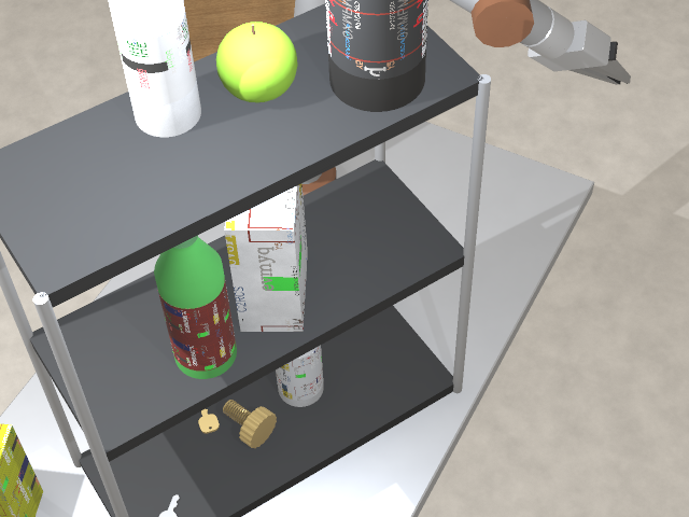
1. What's the range from the camera to the bottle at (196, 308)? Answer in feet.
roughly 4 ft
2. I'd like to know the distance between the bottle at (196, 308) and the bolt at (251, 422). Answer in feet.
roughly 1 ft
3. Distance from camera to the spot at pixel (116, 492): does it exceed 9 ft? Answer yes or no.
no
